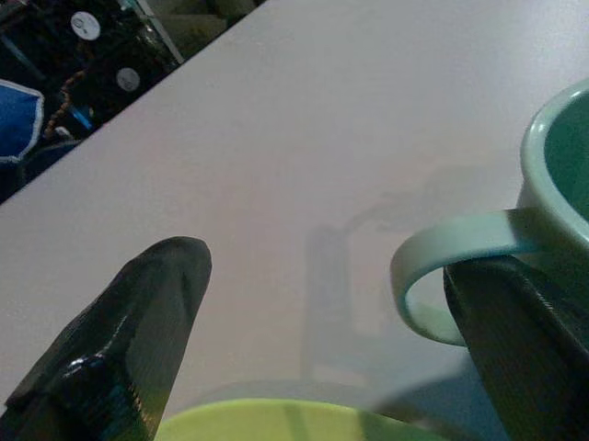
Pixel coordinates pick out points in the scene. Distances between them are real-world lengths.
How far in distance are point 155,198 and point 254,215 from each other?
11.0 cm

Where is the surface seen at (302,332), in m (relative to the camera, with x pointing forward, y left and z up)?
(0.178, -0.002, -0.053)

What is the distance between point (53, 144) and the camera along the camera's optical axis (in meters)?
0.573

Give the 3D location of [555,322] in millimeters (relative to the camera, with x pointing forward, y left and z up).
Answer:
(62, -43, -17)

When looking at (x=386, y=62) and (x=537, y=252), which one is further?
(x=386, y=62)

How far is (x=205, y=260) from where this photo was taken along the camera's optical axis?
3.86 inches

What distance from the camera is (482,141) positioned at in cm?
20.9

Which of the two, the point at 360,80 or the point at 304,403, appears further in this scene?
the point at 360,80

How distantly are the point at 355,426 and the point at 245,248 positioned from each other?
123 mm

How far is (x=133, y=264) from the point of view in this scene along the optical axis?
78 millimetres

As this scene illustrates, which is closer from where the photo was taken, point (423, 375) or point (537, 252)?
point (537, 252)

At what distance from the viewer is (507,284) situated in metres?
0.074

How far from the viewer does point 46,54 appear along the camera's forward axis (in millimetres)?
738

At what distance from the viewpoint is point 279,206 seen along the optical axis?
239 mm

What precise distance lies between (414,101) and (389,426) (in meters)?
0.204

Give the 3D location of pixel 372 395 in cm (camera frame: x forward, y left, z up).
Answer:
(14.9, -3.0, -7.0)

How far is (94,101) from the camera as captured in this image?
78.9cm

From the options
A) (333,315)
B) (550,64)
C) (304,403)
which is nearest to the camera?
(304,403)

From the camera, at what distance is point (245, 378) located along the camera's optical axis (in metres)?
0.175

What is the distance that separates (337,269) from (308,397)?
0.062 meters

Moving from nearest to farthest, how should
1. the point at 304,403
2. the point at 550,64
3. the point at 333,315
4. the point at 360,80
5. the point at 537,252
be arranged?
the point at 537,252, the point at 304,403, the point at 333,315, the point at 550,64, the point at 360,80

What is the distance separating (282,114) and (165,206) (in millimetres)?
120

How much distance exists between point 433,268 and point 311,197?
0.480ft
